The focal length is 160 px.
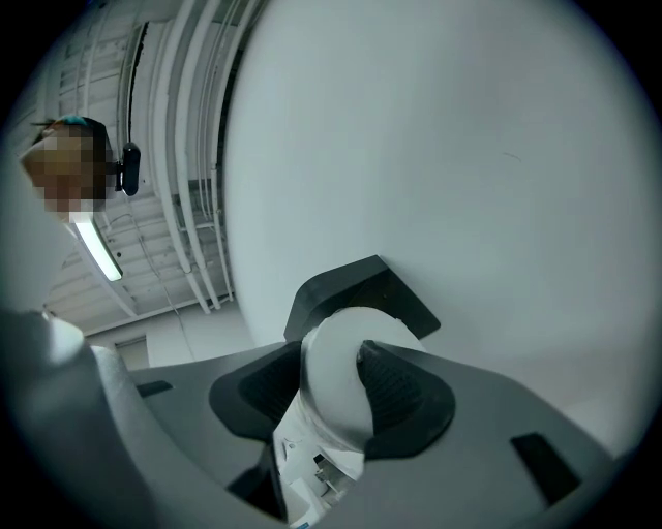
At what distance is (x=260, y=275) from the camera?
582 mm

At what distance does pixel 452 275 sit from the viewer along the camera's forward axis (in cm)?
10.9

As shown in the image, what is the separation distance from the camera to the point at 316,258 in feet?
0.830

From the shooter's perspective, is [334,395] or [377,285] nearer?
[334,395]

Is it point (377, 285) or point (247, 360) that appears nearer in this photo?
point (247, 360)

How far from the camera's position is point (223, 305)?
7.480 ft

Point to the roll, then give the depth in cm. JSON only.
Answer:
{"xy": [338, 384], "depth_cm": 7.5}

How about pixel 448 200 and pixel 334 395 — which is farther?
pixel 448 200

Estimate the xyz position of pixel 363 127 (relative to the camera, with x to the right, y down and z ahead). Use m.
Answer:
(0.034, -0.143, 0.132)

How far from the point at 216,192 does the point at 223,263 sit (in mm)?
912

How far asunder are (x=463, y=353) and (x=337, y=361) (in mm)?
126

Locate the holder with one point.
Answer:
(352,300)

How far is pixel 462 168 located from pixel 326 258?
191 mm

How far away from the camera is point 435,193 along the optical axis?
0.105 meters

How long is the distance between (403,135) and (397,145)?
1.0 centimetres

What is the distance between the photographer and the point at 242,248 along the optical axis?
2.555 ft

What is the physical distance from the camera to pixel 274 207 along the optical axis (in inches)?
13.25

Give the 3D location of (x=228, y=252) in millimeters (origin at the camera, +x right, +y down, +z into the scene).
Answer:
(-1228, -130, 1667)

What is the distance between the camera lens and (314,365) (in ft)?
0.258
